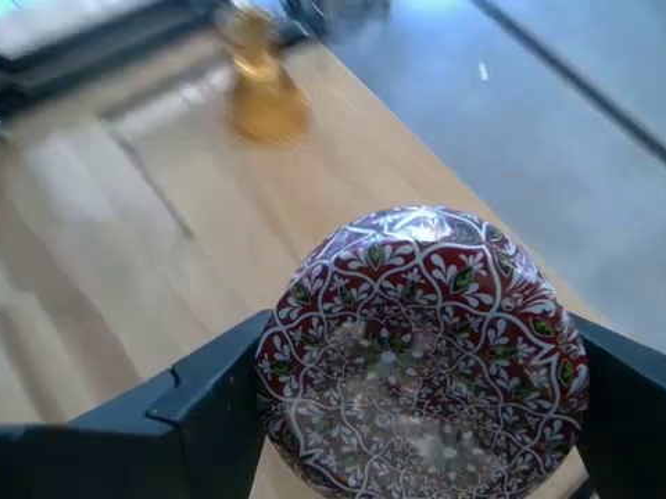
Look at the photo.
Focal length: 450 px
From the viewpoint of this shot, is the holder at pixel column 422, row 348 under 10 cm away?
Yes
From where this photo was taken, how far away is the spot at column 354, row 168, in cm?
35.6 cm
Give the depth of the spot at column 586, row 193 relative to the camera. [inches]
55.0 in
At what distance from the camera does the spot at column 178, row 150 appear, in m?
0.369 m
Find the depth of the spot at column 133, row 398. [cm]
6.7 cm
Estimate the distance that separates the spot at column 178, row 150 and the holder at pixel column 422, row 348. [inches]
13.3 in
